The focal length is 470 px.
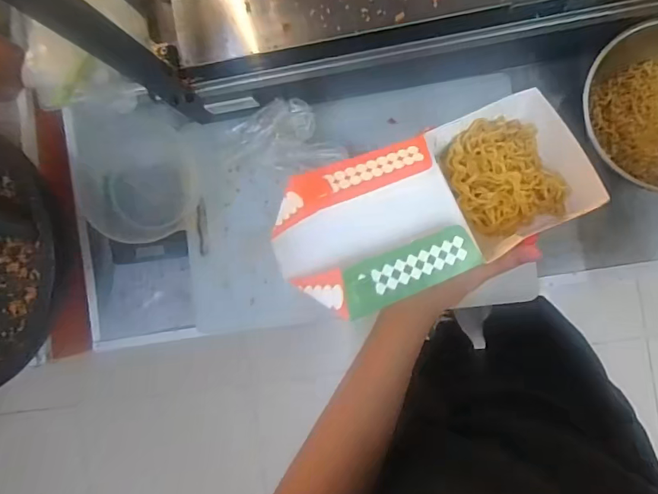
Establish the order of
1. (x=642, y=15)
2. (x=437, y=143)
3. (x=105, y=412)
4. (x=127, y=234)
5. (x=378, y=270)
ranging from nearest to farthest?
1. (x=378, y=270)
2. (x=437, y=143)
3. (x=642, y=15)
4. (x=127, y=234)
5. (x=105, y=412)

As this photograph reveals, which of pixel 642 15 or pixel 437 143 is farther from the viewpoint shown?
pixel 642 15

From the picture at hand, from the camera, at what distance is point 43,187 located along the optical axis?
651 mm

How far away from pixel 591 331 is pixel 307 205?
1.284 metres

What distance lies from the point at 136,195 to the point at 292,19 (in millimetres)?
313

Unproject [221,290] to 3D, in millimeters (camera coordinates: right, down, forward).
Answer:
(-144, 58, 654)

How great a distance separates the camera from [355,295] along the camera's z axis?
0.313 m

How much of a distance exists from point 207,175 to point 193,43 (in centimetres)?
16.7

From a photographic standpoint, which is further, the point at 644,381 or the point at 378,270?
the point at 644,381

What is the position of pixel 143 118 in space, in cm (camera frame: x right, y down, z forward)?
(-23.7, -16.6, 63.3)

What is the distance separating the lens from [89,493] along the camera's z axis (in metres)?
1.413

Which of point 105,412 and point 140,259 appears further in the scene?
point 105,412

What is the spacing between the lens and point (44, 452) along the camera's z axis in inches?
53.54

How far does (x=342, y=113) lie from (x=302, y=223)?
30.6 centimetres

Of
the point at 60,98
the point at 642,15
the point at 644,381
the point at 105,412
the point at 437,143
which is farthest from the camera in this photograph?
the point at 105,412

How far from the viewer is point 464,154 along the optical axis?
37.7 centimetres

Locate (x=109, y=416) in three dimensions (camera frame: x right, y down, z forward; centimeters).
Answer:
(-62.4, 48.5, 141.2)

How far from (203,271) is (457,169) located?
0.400m

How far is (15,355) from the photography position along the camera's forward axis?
624 mm

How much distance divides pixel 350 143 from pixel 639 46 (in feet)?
1.173

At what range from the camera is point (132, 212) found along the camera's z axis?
0.659m

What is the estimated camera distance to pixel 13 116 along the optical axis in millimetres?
685

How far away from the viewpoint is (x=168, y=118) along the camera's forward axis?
63.0cm
